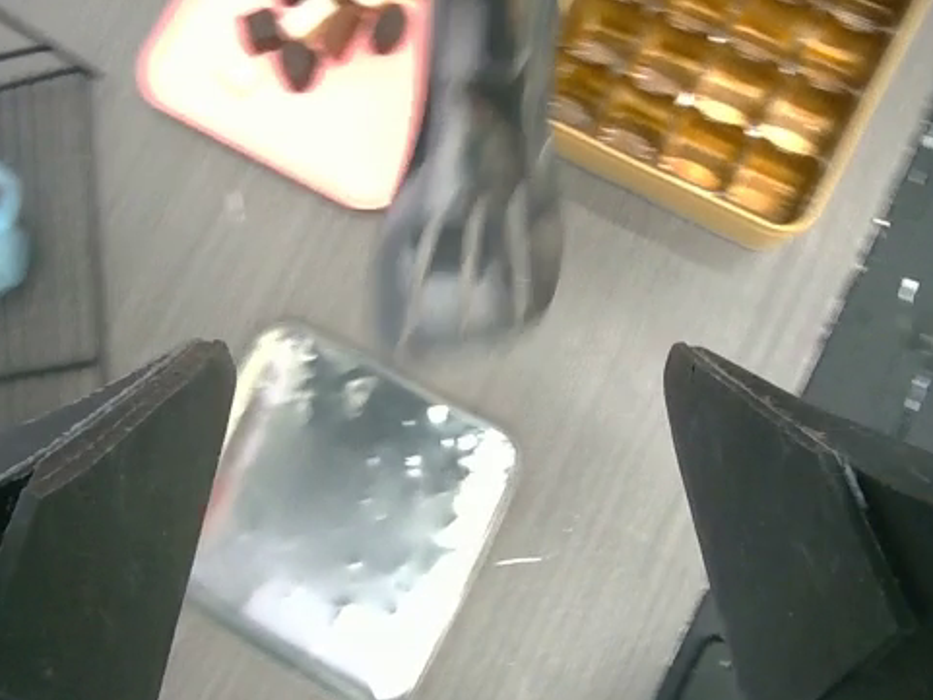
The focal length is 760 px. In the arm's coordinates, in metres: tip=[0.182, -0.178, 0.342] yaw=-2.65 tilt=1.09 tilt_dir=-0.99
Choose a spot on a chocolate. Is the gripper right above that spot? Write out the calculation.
Chocolate: pixel (390, 24)
Going straight down, the gripper lands at: (542, 398)
Offset right in the picture ≈ -0.094 m
Offset up in the picture ≈ 0.249 m
Picture right, in the arm's axes = (cos(yaw), sin(yaw)) = (cos(-2.65), sin(-2.65)) = (-0.882, -0.472)
Picture up, in the arm's axes = (-sin(yaw), cos(yaw)) = (0.472, -0.882)
Move = offset right × picture right + offset up × picture up = -0.094 × (-0.882, -0.472) + 0.249 × (0.472, -0.882) = (0.200, -0.175) m
Target = tip + move = (0.182, -0.178) + (0.200, -0.175) = (0.382, -0.353) m
Distance to move = √(0.200² + (-0.175)²) = 0.266 m
Lined up (within 0.02 m)? 0.266 ≥ 0.02, so no
